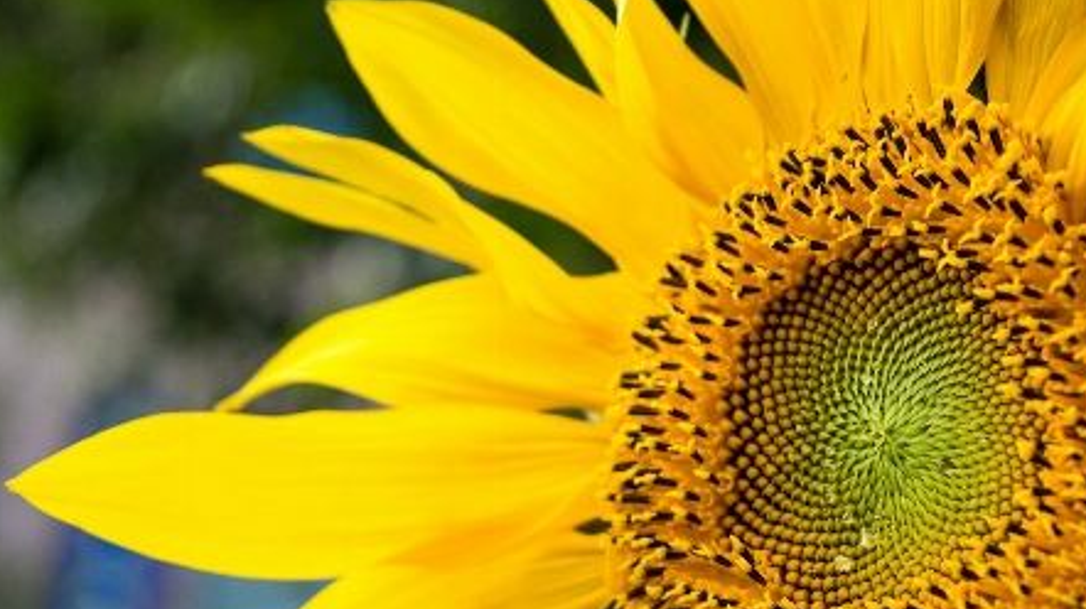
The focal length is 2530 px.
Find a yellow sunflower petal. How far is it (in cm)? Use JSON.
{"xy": [320, 484], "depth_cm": 35.8}
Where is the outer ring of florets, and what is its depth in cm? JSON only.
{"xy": [959, 583], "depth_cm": 33.1}
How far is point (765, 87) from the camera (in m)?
0.347
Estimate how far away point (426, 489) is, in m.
0.358
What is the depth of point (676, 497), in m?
0.354
